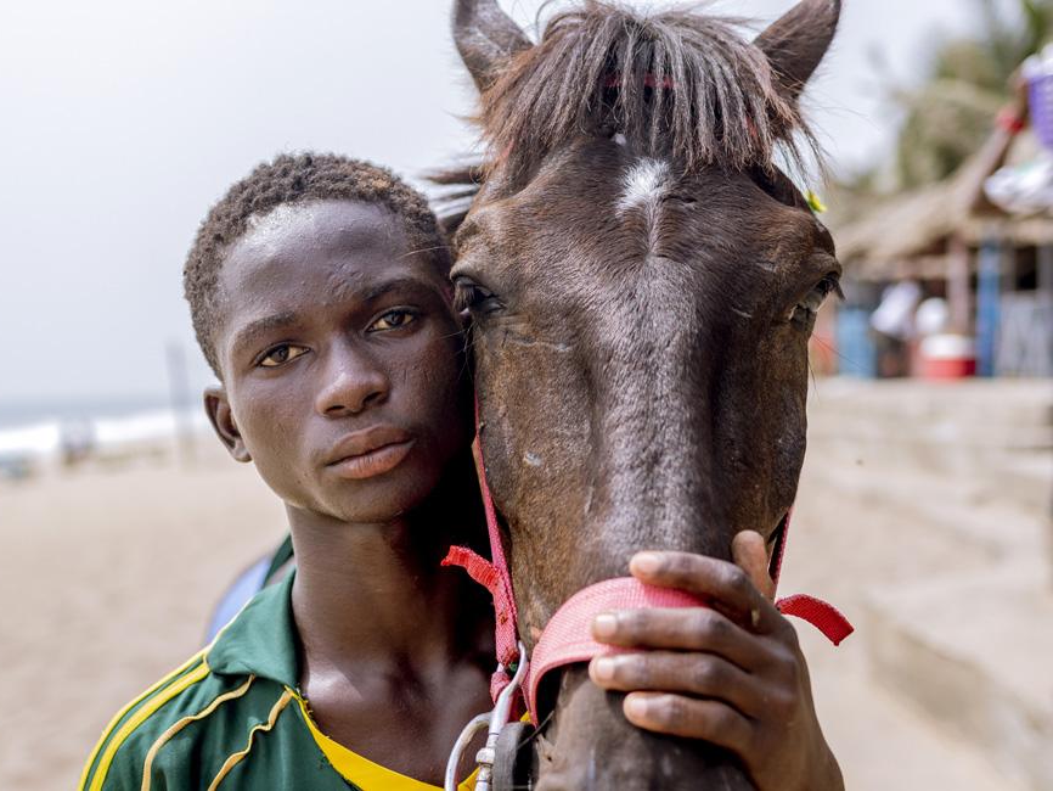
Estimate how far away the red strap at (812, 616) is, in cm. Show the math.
Endpoints: (784, 596), (850, 635)
Physical size ≈ 12.0 cm
Apparent size = √((850 - 784)² + (635 - 596)²) = 77 px
Focal length ≈ 890 px
Depth = focal length × physical size / apparent size = 890 × 12.0 / 77 = 138.7 cm
